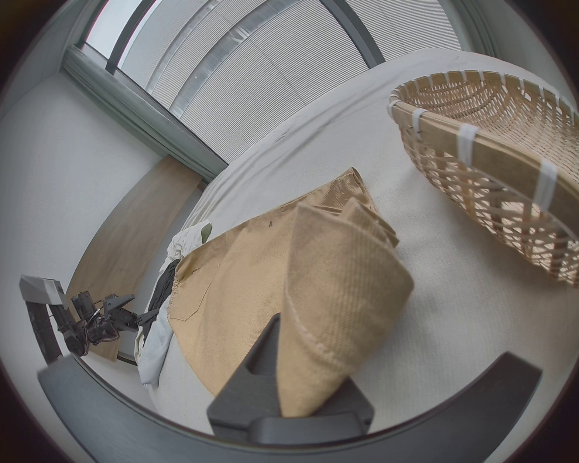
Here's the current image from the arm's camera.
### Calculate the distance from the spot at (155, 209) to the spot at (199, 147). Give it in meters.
Around 0.603 meters.

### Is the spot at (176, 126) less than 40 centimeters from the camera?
No.

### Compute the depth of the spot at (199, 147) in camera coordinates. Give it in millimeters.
Around 1085 millimeters.

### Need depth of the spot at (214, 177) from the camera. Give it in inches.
Around 50.7 inches.

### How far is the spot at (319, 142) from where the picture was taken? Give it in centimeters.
Around 33.6 centimeters.

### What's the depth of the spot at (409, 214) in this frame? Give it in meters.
Around 0.124 meters.

